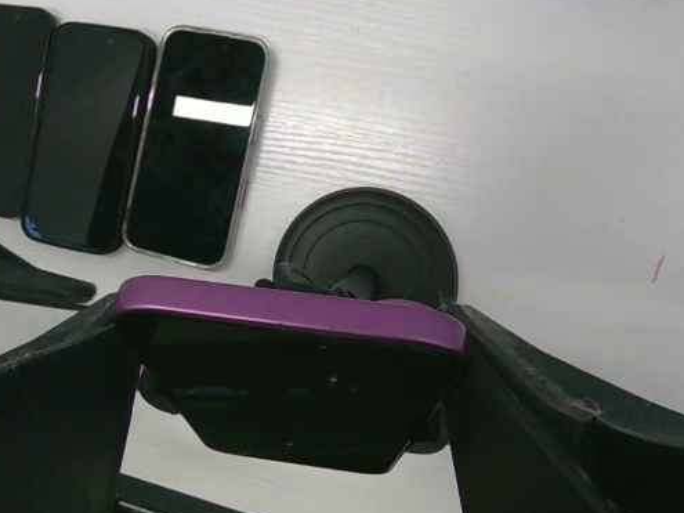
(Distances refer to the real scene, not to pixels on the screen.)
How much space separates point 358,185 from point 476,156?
73mm

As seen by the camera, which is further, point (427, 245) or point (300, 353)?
point (427, 245)

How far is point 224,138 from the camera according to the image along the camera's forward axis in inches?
14.82

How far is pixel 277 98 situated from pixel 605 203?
210mm

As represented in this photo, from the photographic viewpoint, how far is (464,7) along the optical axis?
14.31 inches

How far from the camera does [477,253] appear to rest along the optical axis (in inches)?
14.55

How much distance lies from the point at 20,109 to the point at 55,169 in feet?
0.166

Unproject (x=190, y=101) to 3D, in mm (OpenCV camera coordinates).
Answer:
(-99, -101, 378)

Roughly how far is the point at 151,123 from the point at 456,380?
0.318 metres

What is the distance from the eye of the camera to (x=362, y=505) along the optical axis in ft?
1.261

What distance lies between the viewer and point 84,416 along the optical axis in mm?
101

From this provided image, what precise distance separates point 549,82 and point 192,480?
13.37 inches

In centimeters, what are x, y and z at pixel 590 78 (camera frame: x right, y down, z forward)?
(14.6, -10.6, 35.7)

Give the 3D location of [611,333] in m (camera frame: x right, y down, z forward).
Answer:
(0.157, 0.045, 0.363)

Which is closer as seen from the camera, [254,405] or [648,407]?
[648,407]

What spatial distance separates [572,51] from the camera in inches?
14.08

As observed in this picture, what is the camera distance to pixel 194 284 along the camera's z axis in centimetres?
11.3

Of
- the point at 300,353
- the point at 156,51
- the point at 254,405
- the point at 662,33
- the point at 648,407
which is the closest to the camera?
the point at 648,407

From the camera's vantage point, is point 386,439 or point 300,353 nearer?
point 300,353

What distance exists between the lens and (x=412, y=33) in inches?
14.49

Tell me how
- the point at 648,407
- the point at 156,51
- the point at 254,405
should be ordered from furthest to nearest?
the point at 156,51
the point at 254,405
the point at 648,407

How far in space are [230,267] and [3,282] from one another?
22.9 centimetres

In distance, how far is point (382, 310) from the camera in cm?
11.4
